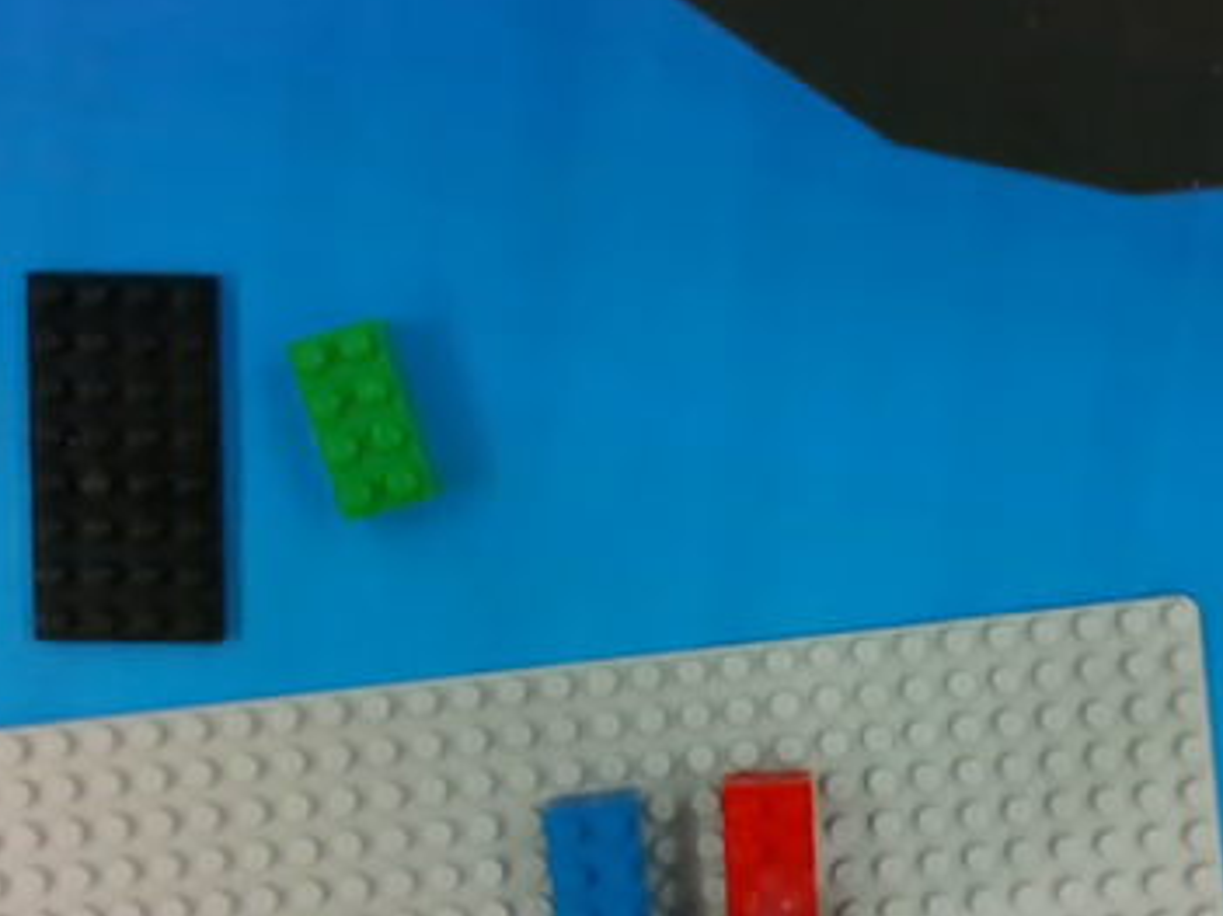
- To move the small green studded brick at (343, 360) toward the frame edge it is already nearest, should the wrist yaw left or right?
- Right
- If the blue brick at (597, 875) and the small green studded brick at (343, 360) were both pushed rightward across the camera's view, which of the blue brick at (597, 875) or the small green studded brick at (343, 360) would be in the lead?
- The blue brick
